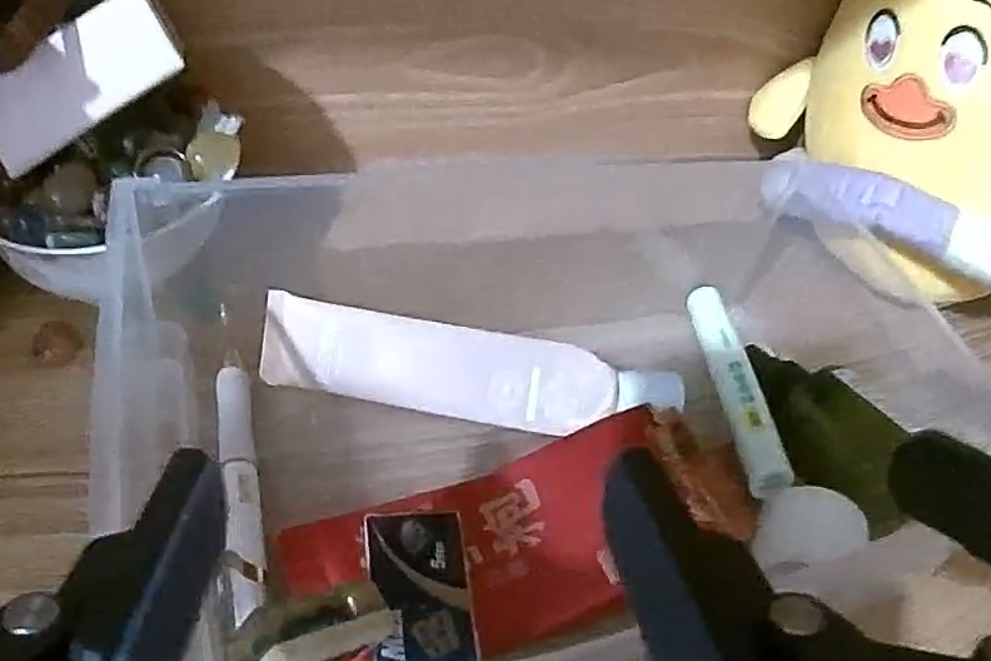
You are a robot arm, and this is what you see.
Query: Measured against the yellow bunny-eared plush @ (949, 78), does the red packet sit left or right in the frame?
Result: Left.
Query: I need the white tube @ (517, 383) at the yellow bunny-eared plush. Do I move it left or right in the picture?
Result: Right.
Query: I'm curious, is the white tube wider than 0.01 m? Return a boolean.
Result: True
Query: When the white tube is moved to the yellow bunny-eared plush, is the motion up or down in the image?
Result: Up.
